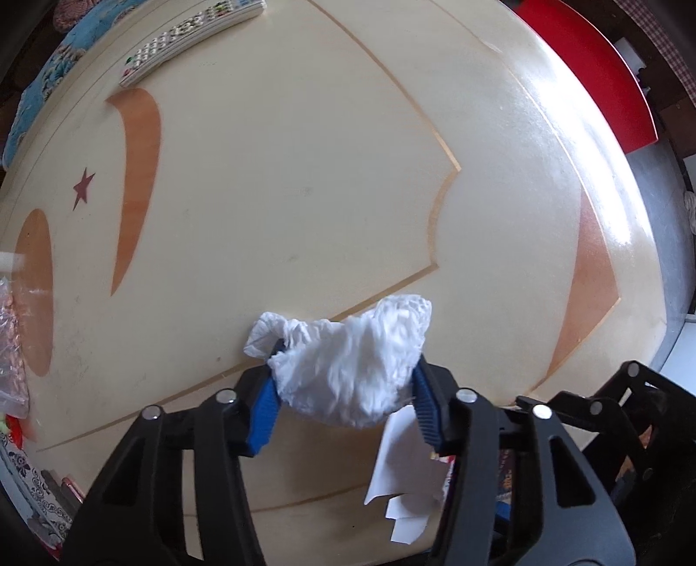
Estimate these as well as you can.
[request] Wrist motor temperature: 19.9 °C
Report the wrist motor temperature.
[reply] 19.9 °C
[request] Determine whether the crumpled white tissue at pixel 352,366 is located at a distance greater than 2in from the camera. Answer yes or no.
[reply] Yes.
[request] In this picture, how far from the camera is the spot at pixel 470,307, in inches?
[reply] 5.1in.
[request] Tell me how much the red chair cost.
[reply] Can't tell from the photo.
[request] Let me know the depth of the cream round table at pixel 305,173. (Unit: inches)
[reply] 5.2in.
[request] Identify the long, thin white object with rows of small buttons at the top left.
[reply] It looks like a remote control.
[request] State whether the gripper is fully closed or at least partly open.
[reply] Partly open, around an object.
